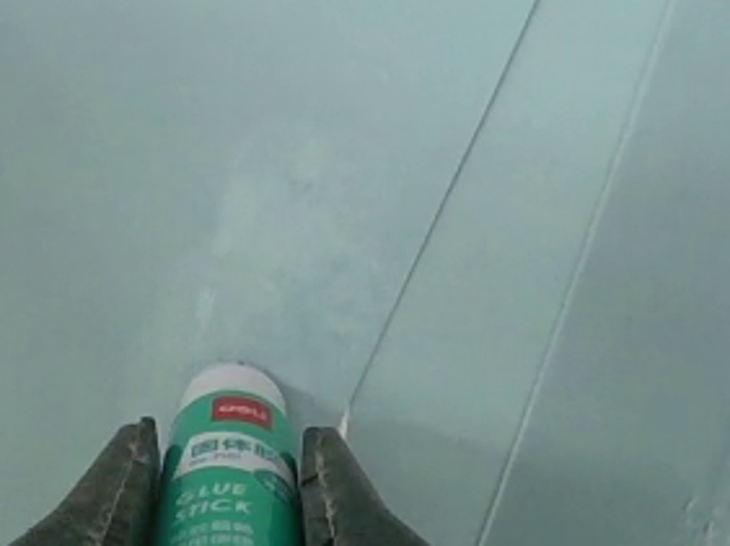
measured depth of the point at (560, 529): 17.0 cm
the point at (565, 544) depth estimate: 17.0 cm
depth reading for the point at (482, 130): 16.4 cm
